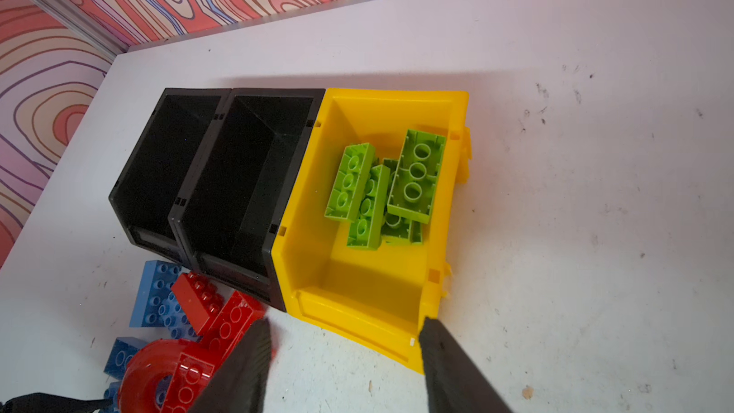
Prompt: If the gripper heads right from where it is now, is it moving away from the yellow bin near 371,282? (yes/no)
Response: no

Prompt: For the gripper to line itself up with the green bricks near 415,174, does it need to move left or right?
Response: right

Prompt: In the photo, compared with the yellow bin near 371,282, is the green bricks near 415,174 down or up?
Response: up

